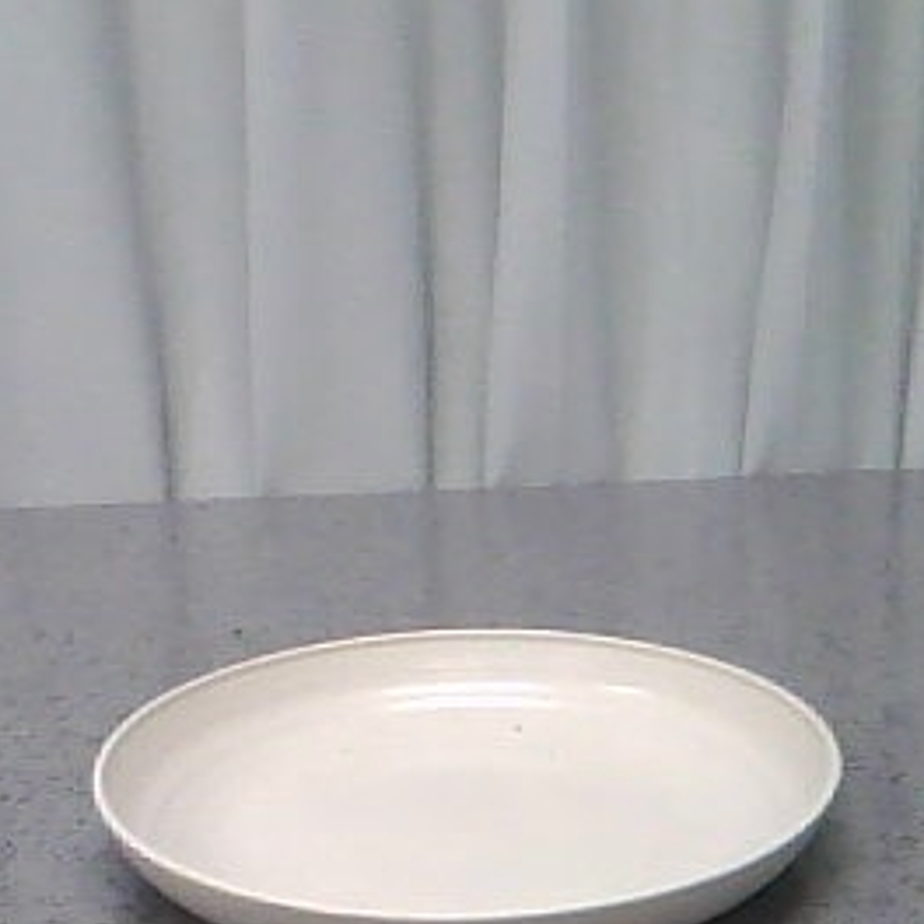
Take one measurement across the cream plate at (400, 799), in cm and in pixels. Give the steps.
Physical size ≈ 18.7 cm
Edge pixels: (96, 799), (831, 799)
Size in the image = 831 - 96 = 735 px
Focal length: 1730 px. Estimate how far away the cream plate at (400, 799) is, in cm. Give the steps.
Distance = focal length · physical size / size in the image = 1730 · 18.7 / 735 = 44.0 cm
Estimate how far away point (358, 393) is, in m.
0.861
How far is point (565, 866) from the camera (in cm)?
44.7
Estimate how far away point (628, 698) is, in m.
0.535
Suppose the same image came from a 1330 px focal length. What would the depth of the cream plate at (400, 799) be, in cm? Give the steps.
Distance = focal length · physical size / size in the image = 1330 · 18.7 / 735 = 33.8 cm
